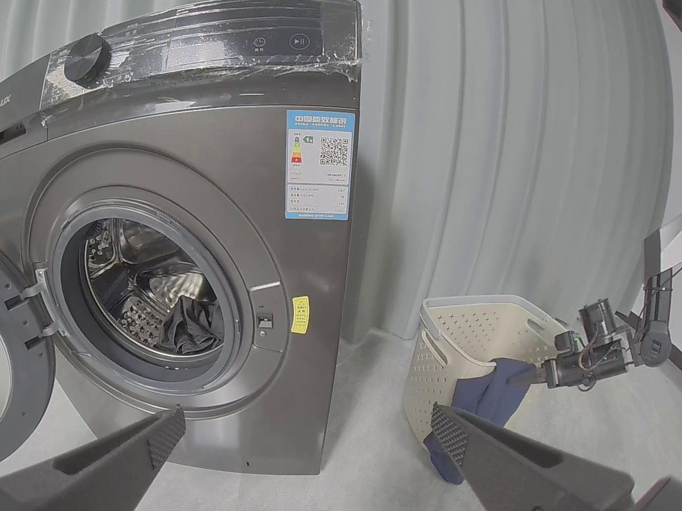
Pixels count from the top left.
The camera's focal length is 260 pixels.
Q1. Would you mind estimating how wide the blue-and-white label @ (321, 164) is in cm? A rough figure will do. Return JSON.
A1. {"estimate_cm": 7}

Q2. Checking: how far is the washing machine @ (223, 145) from my camera right now in cm? A rough figure will do. Return JSON.
A2. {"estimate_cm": 24}

Q3. what's the real distance the small yellow sticker @ (300, 315) to the washing machine @ (223, 145)
I need it in cm. A rough figure will do. Return JSON.
A3. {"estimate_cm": 21}

